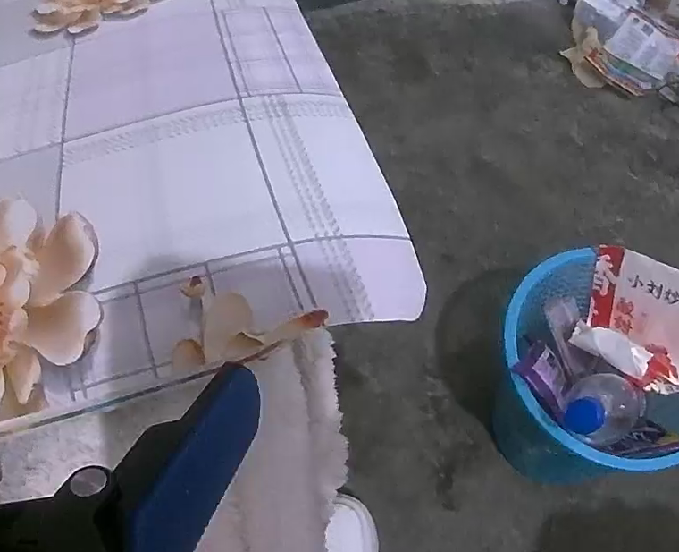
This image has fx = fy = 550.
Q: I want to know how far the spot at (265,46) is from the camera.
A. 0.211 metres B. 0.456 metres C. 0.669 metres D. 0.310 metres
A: D
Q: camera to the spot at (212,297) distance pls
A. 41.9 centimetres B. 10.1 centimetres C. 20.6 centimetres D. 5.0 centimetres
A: C
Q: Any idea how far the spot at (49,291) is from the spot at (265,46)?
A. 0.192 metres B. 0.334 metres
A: A
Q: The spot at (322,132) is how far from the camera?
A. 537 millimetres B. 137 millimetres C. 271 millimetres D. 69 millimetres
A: C
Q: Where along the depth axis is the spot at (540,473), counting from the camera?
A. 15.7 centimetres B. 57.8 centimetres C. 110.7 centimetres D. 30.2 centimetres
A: B
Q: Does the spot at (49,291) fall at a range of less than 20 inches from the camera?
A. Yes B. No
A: A
